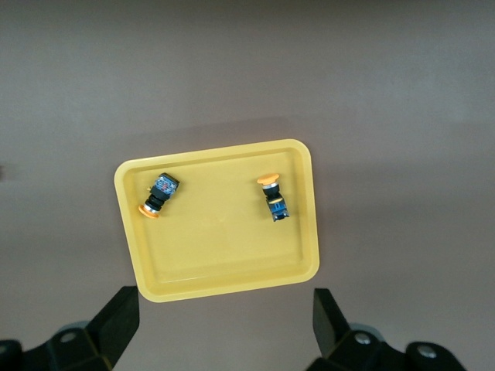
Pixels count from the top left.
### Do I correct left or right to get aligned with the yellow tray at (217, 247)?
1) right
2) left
2) left

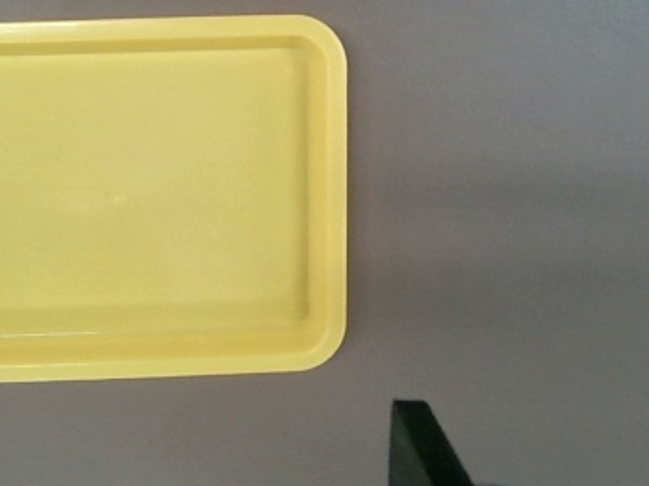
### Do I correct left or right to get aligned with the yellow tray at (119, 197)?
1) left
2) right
1) left

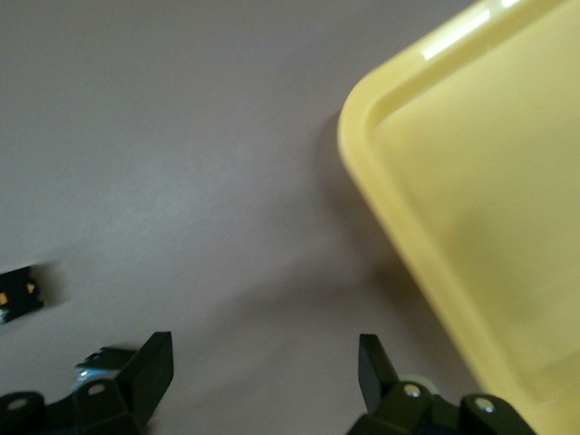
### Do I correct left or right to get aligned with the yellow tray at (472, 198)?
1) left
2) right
2) right

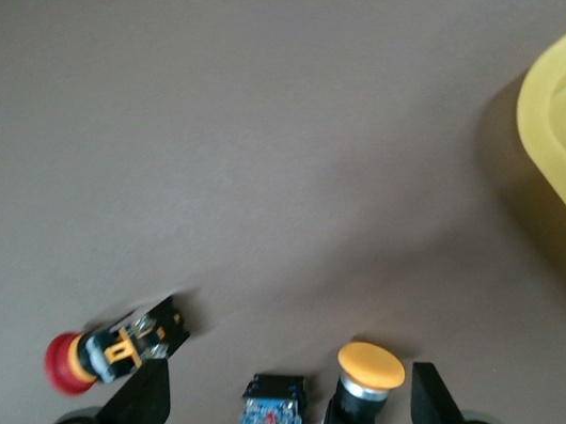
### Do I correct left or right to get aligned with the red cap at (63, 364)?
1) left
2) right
1) left

